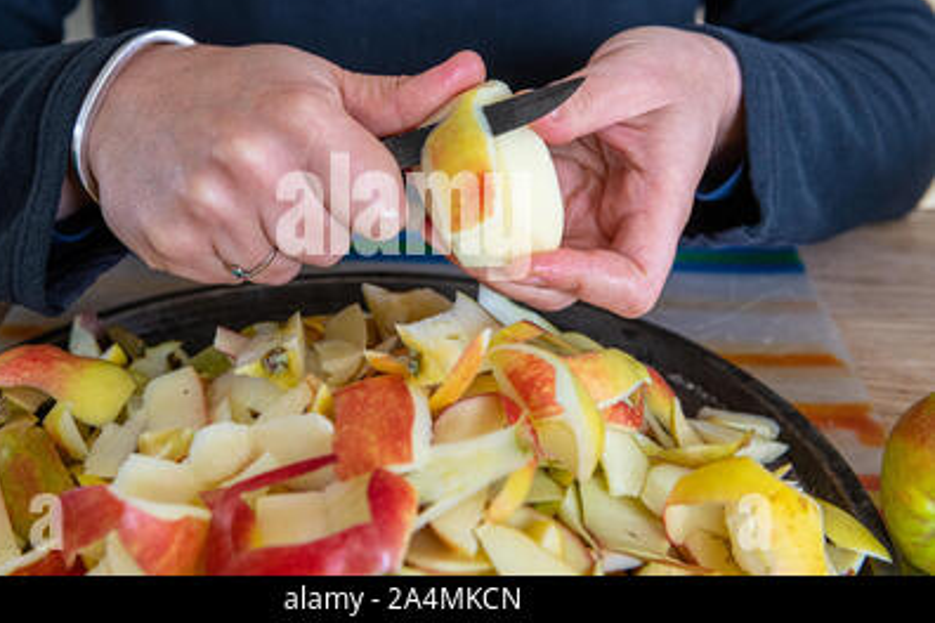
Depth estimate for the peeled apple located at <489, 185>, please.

0.505 meters

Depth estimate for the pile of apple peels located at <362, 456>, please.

0.474 meters

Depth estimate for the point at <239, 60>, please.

0.543 meters

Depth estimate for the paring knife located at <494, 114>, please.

0.508 meters

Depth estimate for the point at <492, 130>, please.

0.506 meters

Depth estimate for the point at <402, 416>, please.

0.487 meters

